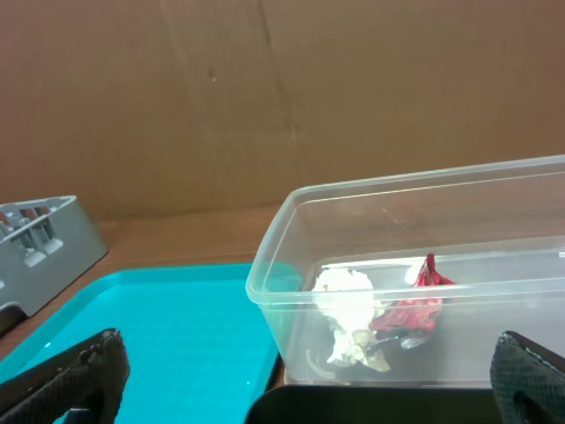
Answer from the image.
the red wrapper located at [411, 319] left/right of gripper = Right
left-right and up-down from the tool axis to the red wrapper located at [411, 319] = Right: 0.068 m, then down: 0.100 m
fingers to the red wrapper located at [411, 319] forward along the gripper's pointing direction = 0.129 m
